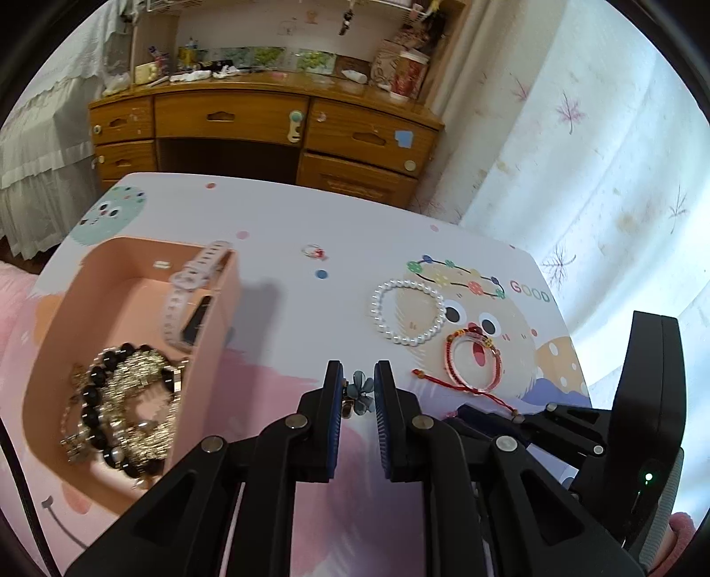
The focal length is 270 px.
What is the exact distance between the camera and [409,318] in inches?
9.28

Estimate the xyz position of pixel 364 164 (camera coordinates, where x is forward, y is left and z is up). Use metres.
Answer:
(0.686, -0.032, 0.376)

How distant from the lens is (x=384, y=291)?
0.249 metres

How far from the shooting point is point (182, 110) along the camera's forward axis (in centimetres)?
51.6

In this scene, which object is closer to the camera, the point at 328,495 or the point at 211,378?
the point at 328,495

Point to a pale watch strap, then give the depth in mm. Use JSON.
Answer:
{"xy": [191, 284], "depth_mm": 135}

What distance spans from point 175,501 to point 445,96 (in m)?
0.928

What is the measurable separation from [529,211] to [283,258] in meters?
0.406

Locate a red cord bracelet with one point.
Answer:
(473, 366)

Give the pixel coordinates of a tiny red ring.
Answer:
(314, 252)

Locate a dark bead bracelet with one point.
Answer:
[96, 400]

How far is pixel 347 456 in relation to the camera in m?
0.154

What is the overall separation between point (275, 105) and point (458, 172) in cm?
47.8

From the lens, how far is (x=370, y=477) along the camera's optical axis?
147 millimetres

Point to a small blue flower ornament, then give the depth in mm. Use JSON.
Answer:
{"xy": [360, 394], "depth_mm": 127}

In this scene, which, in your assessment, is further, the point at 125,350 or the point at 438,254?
the point at 438,254

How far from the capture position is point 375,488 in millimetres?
144

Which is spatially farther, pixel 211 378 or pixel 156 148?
pixel 156 148

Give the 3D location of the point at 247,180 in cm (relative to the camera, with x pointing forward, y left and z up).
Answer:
(31.0, 13.7, 15.5)

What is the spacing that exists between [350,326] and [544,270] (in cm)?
34.8

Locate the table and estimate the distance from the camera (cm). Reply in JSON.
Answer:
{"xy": [284, 320], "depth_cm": 20.4}

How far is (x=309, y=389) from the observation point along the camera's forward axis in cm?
17.6

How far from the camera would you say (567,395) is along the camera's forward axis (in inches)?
8.82
